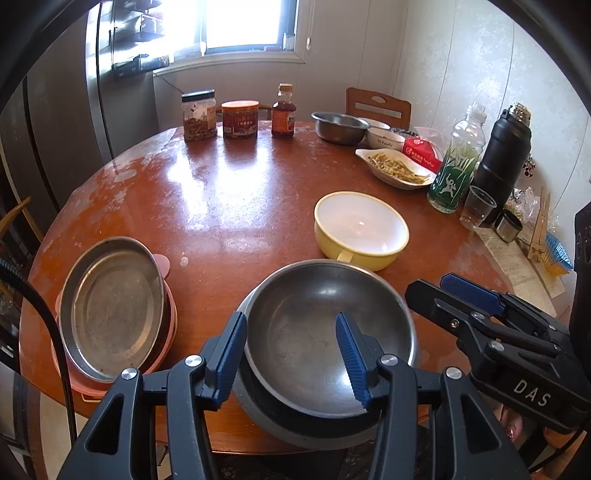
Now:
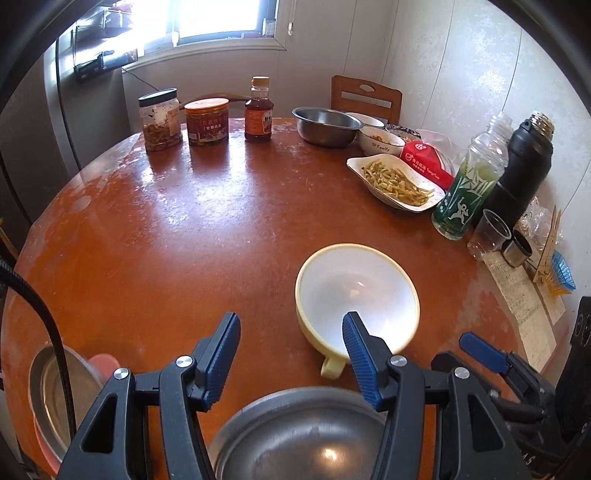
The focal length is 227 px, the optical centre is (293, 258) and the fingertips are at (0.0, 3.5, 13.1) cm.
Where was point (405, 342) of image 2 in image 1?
[393, 251]
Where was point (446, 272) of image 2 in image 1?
[439, 233]
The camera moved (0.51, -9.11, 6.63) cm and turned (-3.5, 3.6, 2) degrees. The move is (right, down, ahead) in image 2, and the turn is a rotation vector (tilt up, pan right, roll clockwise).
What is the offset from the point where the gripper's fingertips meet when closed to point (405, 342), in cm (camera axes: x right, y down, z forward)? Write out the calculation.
Match in image 1: (393, 251)
Lens distortion: too large to triangulate
Depth by eye ~ 15.7 cm
Right of the camera ~ 9.0 cm
Down from the camera ~ 6.7 cm
Offset = (right, down, depth) - fingertips = (9.0, 6.7, 15.7) - (0.0, 3.5, 13.1) = (9.0, 3.2, 2.6) cm
If I closed now, would that point be between the fingertips? no
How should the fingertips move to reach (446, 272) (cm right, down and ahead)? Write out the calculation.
Match in image 1: (439, 233)
Lens distortion: too large to triangulate
Depth by eye ~ 27.1 cm
Right of the camera ~ 22.0 cm
Down from the camera ~ 2.1 cm
Offset = (right, down, depth) - fingertips = (22.0, 2.1, 27.1) - (0.0, 3.5, 13.1) = (22.0, -1.4, 14.0) cm
If I closed now, would that point be between the fingertips? no
